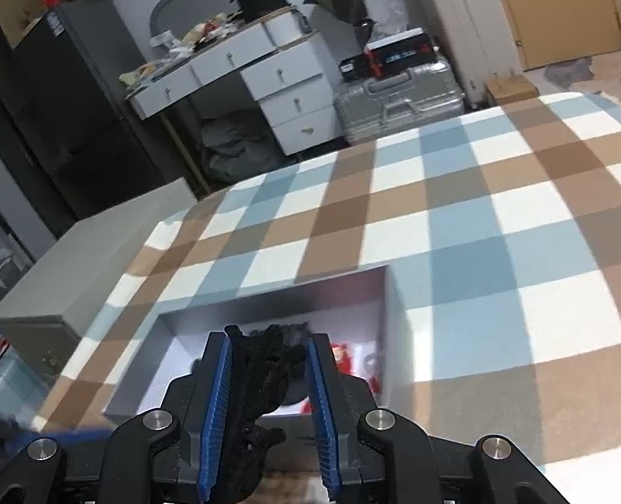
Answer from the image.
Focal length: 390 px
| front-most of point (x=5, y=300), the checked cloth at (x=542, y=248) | checked cloth at (x=542, y=248) |
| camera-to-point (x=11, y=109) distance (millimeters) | 1880 |
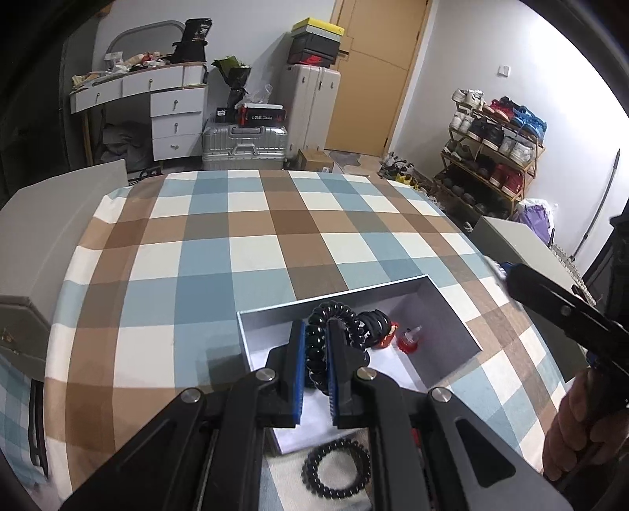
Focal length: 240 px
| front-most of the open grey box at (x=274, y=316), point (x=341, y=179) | open grey box at (x=274, y=316) |
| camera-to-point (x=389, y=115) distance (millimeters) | 1944 |
